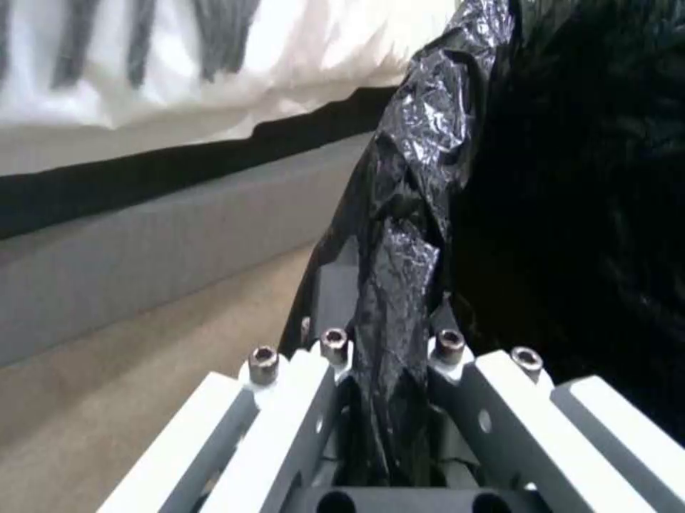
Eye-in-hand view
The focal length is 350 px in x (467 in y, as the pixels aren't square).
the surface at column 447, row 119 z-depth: 13 cm.
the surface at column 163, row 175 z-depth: 44 cm.
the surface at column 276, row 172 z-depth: 61 cm.
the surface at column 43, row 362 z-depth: 46 cm.
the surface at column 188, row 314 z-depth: 59 cm.
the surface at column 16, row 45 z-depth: 24 cm.
